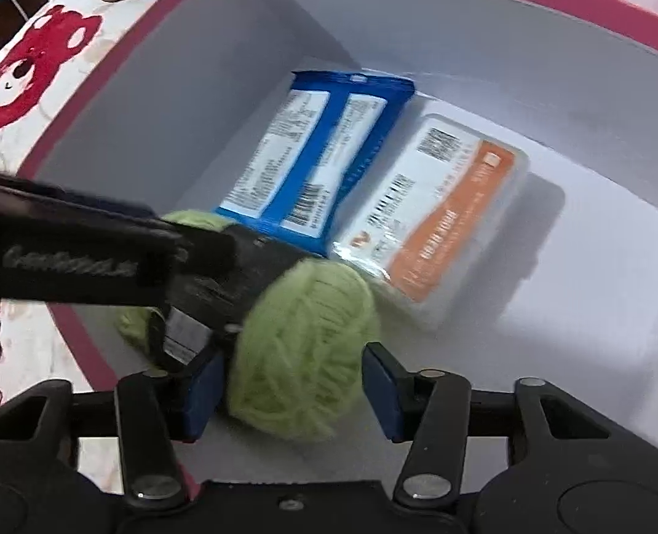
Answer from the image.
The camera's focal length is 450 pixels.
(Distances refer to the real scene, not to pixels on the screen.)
Input: What's the straight distance from the spot at pixel (x=559, y=135) over to the spot at pixel (x=601, y=279)? Reply in plain English.
Output: Measured in 3D, the distance from the spot at pixel (x=559, y=135) to the spot at pixel (x=601, y=279) is 7.1 centimetres.
Input: Does the camera see the spot at pixel (x=213, y=17) at a greater distance than the spot at pixel (x=601, y=279)? (Y/N)
Output: Y
Input: Depth estimate for the spot at pixel (x=652, y=249), please. Reply in plain English.
Output: Along the camera's viewing axis, the spot at pixel (x=652, y=249) is 18.3 centimetres out.
Input: Measure how far the spot at pixel (x=156, y=58) and the spot at pixel (x=101, y=47) are from each other. Reply in plain English.
Output: From the spot at pixel (x=156, y=58) to the spot at pixel (x=101, y=47) it is 26.8 centimetres.
Input: Tell me the distance from the viewpoint to the spot at pixel (x=559, y=135). Reply in plain English.
Output: The depth of the spot at pixel (x=559, y=135) is 19.6 centimetres.
